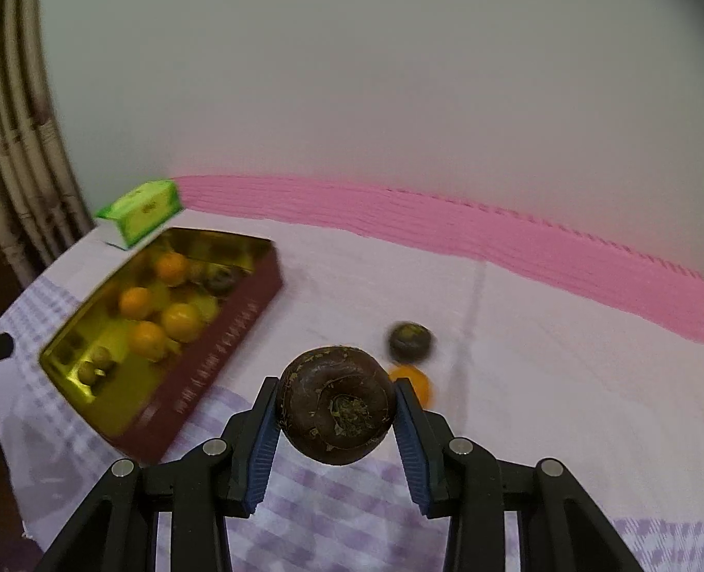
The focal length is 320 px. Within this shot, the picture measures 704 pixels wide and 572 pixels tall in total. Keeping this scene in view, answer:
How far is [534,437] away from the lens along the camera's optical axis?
0.193 metres

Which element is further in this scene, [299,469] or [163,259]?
[163,259]

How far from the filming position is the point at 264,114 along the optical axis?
0.500 metres

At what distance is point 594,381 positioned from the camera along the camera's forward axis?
0.731ft

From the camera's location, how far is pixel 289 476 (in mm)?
184

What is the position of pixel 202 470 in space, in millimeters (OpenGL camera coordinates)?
(-37, -45, -62)

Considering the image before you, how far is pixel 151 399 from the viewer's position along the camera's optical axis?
174 mm

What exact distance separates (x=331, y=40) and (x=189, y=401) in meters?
0.501

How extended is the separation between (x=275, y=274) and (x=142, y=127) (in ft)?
2.125

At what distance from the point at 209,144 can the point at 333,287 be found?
0.473 metres

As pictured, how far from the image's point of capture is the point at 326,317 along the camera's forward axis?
29.9 centimetres

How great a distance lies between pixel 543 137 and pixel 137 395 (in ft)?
1.912

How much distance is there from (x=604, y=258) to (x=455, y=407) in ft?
1.169

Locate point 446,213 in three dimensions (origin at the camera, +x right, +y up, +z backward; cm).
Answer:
(13.9, 10.8, -44.9)

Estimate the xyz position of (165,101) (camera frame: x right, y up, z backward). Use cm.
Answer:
(-40.1, 41.8, -52.8)

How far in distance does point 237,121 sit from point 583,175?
23.54 inches

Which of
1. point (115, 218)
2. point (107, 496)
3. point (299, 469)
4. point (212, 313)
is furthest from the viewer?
point (115, 218)

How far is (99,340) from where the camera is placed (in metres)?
0.279

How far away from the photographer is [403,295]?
1.047ft

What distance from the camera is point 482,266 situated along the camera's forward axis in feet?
1.140

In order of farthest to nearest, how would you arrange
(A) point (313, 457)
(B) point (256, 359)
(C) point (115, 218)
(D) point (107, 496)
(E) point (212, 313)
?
(C) point (115, 218) > (E) point (212, 313) > (B) point (256, 359) > (A) point (313, 457) > (D) point (107, 496)

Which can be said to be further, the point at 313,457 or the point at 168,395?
the point at 168,395
